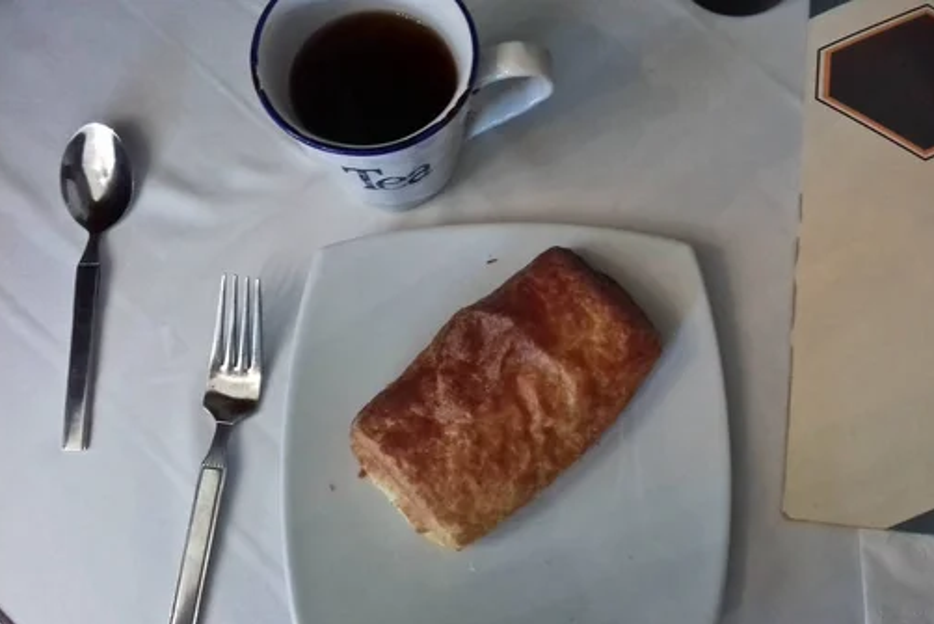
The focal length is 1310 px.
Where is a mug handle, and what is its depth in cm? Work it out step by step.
Position in the image: (516, 90)
Edge pixels: (467, 135), (540, 47)
Apparent size = √((540 - 467)² + (135 - 47)²) = 114 px
Actual size ≈ 4.6 cm
Distance from the camera = focal length × actual size / apparent size = 1310 × 4.6 / 114 = 52.9 cm
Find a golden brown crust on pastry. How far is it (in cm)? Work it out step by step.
Position in the image: (505, 397)
Edge pixels: (393, 501), (624, 293)
Apparent size = √((624 - 393)² + (501 - 293)²) = 311 px
Actual size ≈ 11.9 cm
Distance from the camera = focal length × actual size / apparent size = 1310 × 11.9 / 311 = 50.1 cm
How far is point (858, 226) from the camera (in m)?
0.554
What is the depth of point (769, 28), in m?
0.579
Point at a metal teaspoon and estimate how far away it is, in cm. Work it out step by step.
Position in the image: (92, 213)
Edge pixels: (73, 447), (99, 123)
Apparent size = √((99 - 73)² + (447 - 123)²) = 325 px
Actual size ≈ 13.9 cm
Distance from the camera = focal length × actual size / apparent size = 1310 × 13.9 / 325 = 56.0 cm
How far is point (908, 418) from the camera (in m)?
0.529
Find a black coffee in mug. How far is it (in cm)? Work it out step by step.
Position in the image: (371, 79)
Edge pixels: (291, 94), (454, 62)
Apparent size = √((454 - 291)² + (94 - 62)²) = 166 px
Actual size ≈ 6.6 cm
Distance from the camera = focal length × actual size / apparent size = 1310 × 6.6 / 166 = 52.1 cm
